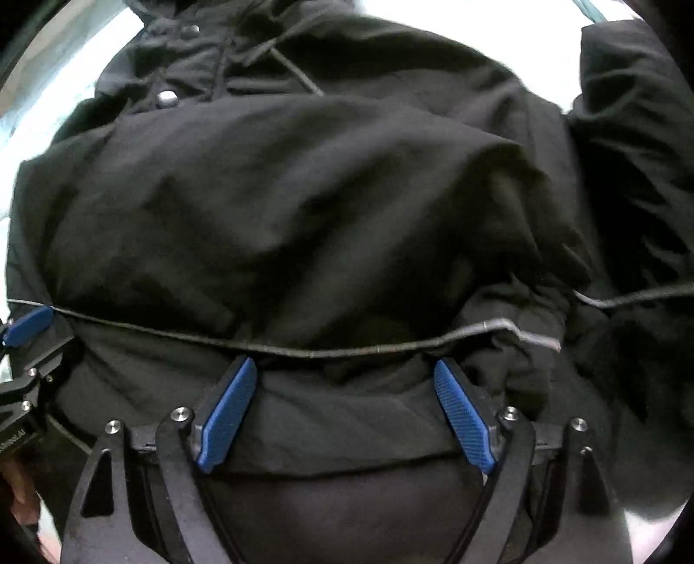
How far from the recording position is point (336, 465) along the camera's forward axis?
0.09 meters

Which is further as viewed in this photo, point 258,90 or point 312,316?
point 258,90

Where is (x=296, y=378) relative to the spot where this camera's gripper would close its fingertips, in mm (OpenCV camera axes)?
(-22, 1, -22)

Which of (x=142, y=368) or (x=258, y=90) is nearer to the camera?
(x=142, y=368)

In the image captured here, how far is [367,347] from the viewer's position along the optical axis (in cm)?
10.3

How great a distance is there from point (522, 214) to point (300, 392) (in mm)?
119

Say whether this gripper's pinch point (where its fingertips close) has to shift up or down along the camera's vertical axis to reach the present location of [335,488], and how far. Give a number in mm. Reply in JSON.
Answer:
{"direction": "down", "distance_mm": 40}

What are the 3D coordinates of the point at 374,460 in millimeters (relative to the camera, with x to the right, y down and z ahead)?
(11, 66, 87)

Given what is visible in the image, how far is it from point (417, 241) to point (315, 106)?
0.205 ft

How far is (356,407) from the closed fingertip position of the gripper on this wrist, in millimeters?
32

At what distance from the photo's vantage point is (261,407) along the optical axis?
96 mm

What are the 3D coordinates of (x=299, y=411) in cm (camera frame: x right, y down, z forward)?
(-1.8, 4.9, 9.7)

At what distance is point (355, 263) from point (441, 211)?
3.6cm

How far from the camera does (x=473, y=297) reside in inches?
4.22

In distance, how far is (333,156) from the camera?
8.2 centimetres

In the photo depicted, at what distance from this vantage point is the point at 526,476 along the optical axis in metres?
0.04

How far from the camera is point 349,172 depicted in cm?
8.3

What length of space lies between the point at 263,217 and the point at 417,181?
2.13 inches

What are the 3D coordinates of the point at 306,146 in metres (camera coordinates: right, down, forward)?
(-0.013, -0.051, 0.084)

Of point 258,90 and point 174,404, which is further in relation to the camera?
point 258,90

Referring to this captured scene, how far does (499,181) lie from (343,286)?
0.246 feet

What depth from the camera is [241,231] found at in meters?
0.09

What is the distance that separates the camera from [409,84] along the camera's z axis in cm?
12.5

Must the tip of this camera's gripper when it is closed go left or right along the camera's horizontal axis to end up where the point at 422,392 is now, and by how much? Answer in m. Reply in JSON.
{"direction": "right", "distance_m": 0.032}

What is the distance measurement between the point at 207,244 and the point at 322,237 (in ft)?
0.14
